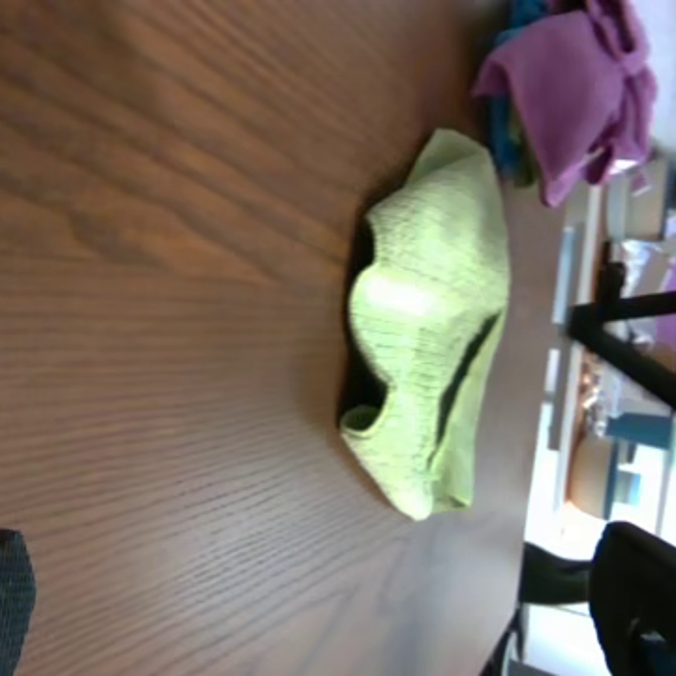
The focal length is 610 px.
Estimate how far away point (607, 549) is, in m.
0.091
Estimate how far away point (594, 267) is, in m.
1.217
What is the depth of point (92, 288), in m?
0.183
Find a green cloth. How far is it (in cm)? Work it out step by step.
Location: (430, 291)
Opposite edges: (392, 501), (458, 134)
Size in the image = sqrt((458 - 392)^2 + (501 - 134)^2) = 373 px
Physical size ≈ 24.6 cm
Depth = focal length * physical size / size in the image = 610 * 24.6 / 373 = 40.2 cm
